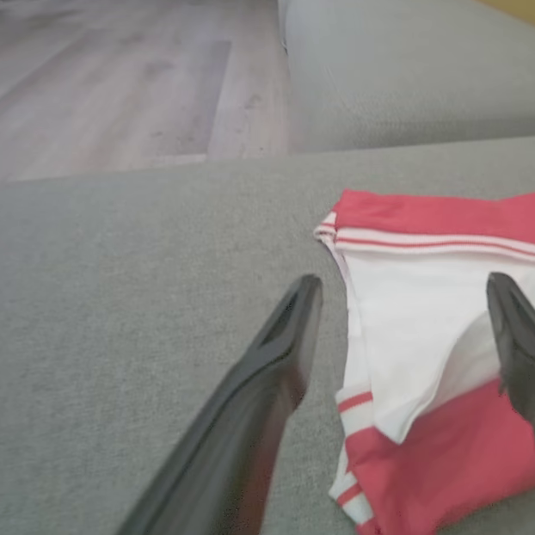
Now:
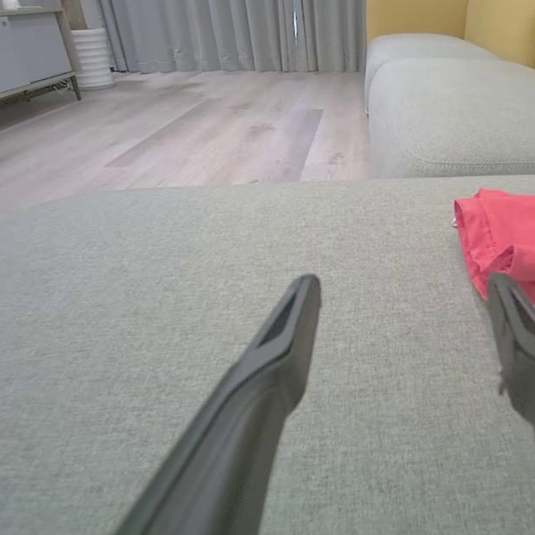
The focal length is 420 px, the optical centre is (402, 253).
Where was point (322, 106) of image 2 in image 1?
[229, 37]
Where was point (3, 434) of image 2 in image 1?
out of view
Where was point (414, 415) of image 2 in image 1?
out of view
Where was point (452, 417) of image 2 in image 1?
out of view
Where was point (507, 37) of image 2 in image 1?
out of view
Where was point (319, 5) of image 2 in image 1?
out of view
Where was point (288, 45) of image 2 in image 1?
out of view
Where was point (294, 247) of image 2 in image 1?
[224, 287]
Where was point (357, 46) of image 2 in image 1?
out of view
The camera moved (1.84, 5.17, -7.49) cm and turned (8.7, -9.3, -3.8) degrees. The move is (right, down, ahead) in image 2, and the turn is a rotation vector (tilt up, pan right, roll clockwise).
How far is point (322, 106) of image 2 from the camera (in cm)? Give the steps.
Same point in image 1: (229, 37)
Lens distortion: small
Without the rotation = (229, 37) rotated by (-8.7, 9.3, 3.8) degrees = (323, 113)
Parallax in y = 113 - 106 = 7 px, too small to triangulate
Depth ≈ 236.4 cm
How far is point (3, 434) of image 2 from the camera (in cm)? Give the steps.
Same point in image 1: out of view, so can't triangulate
Depth ≈ 17.6 cm
